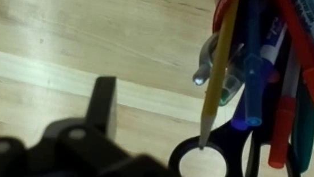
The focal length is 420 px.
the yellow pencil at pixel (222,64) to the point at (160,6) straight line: 13.3 cm.
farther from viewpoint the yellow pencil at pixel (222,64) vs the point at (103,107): The yellow pencil at pixel (222,64).
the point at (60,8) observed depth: 34.1 cm.
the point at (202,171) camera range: 23.5 cm.
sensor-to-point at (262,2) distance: 26.9 cm.
